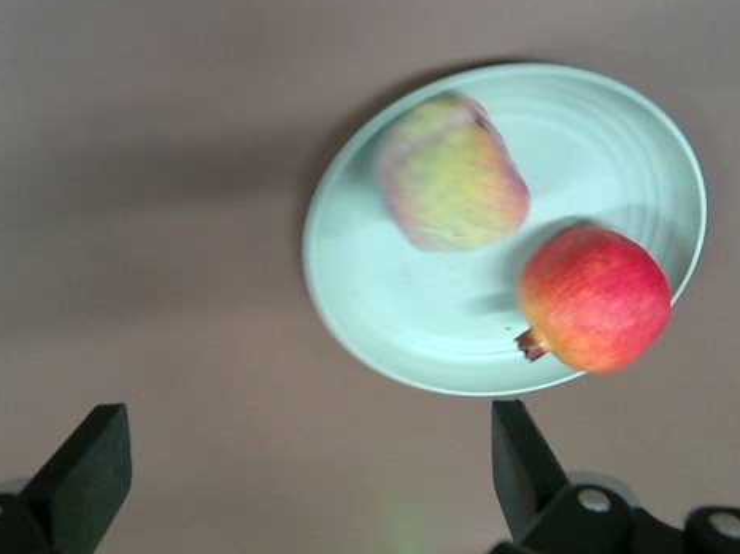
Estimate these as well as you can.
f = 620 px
The width across the fruit works out to 60mm.
The picture puts the plate at a depth of 338mm.
The Euclidean distance from the plate near (602,146) to the apple near (599,299) measures 84mm.
The distance from the camera to the apple is 312mm.
